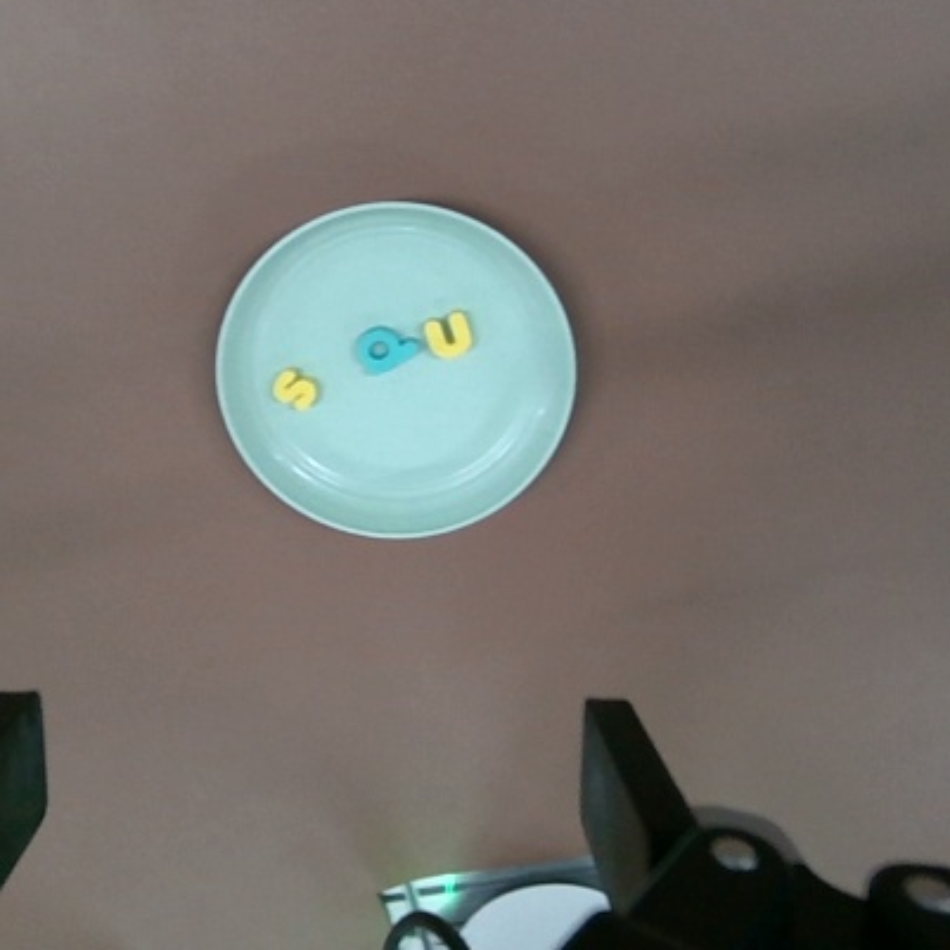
[INFO] the green plate width across: 0.199 m
[INFO] distance from camera to the green plate: 0.549 m
